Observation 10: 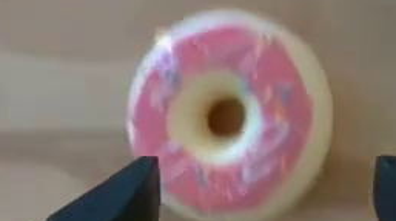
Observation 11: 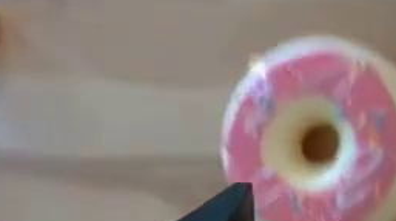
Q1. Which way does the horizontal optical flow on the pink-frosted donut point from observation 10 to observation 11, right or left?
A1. Right.

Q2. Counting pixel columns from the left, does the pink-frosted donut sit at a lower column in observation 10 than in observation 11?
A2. Yes.

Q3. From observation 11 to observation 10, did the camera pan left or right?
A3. Right.

